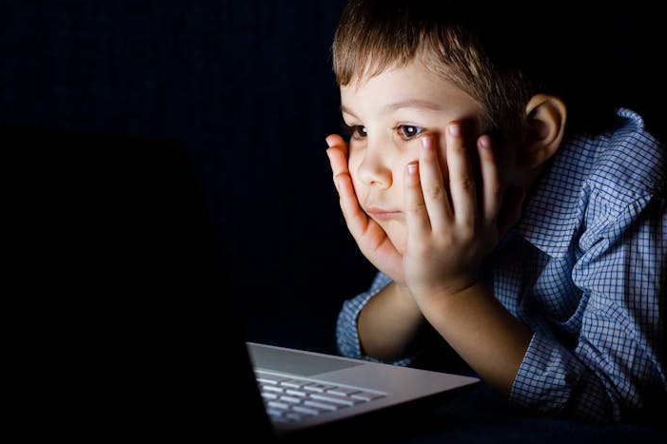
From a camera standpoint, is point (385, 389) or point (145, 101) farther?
point (145, 101)

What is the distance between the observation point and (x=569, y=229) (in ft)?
3.08

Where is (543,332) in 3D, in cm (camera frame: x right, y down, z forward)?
(27, 14, 99)

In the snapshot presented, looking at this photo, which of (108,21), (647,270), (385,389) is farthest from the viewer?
(108,21)

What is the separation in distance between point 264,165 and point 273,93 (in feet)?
0.40

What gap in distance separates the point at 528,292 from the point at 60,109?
72 cm

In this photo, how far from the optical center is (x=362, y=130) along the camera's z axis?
96 centimetres

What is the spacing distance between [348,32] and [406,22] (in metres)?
0.09

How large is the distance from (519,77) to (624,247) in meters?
0.23

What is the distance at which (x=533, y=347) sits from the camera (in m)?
0.78

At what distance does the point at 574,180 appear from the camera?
3.19 feet

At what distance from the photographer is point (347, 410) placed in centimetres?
57

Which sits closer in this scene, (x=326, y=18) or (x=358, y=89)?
(x=358, y=89)

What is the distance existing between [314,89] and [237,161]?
0.19 meters

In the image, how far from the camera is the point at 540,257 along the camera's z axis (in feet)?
3.40

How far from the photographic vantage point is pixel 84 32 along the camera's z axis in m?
1.18

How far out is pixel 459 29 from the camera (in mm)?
871

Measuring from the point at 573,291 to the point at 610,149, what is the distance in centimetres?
19

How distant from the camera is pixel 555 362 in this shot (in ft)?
2.52

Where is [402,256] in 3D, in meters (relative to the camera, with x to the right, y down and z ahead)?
(0.08, 0.04, 0.96)

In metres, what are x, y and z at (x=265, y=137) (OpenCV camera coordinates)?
(-0.11, -0.14, 1.32)

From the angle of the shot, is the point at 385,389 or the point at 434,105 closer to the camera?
the point at 385,389

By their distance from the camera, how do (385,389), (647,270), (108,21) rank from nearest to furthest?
1. (385,389)
2. (647,270)
3. (108,21)
